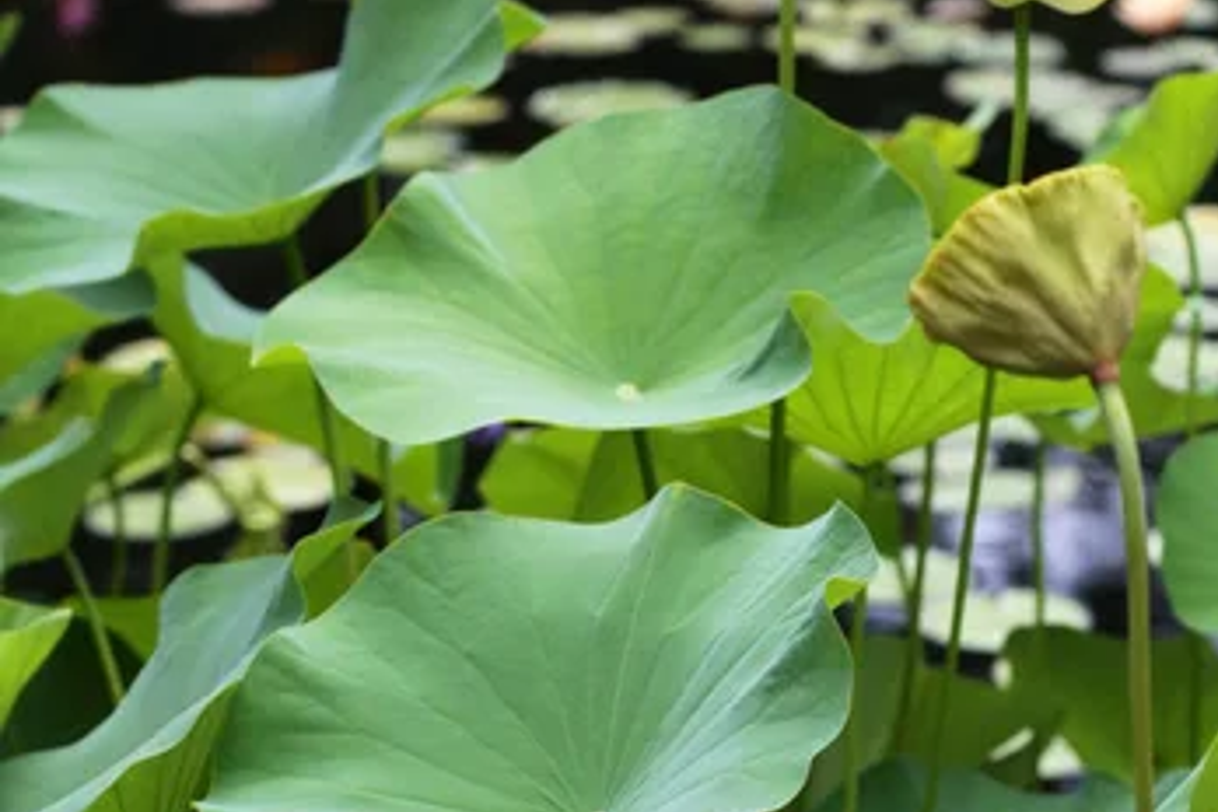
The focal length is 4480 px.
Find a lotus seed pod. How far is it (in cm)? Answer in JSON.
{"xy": [1041, 278], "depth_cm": 176.0}
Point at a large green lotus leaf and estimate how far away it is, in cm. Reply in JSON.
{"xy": [614, 278], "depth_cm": 247.9}
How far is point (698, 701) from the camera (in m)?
2.141
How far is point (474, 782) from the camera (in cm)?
214.2
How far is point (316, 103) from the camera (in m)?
2.808
